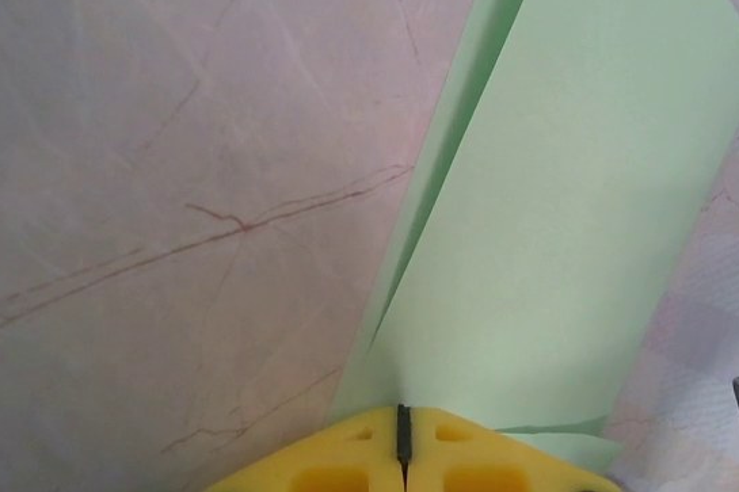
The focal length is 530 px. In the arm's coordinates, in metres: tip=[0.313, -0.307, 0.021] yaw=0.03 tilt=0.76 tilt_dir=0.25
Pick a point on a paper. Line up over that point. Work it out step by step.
Paper: at (612, 105)
Going straight down, the gripper lands at: (393, 428)
Offset right in the image: about 0.061 m
Offset up in the image: about 0.053 m
Image right, in the arm's axes = (cos(yaw), sin(yaw)) = (cos(0.03), sin(0.03)) = (1.000, 0.030)
Image up, in the arm's axes = (-sin(yaw), cos(yaw)) = (-0.030, 1.000)
Move = offset right * image right + offset up * image up = 0.061 * (1.000, 0.030) + 0.053 * (-0.030, 1.000) = (0.059, 0.055) m
Target = tip + move = (0.313, -0.307) + (0.059, 0.055) = (0.372, -0.252) m
Length of the move = sqrt(0.059^2 + 0.055^2) = 0.081 m
Lined up already (within 0.02 m)? 0.081 >= 0.02, so no
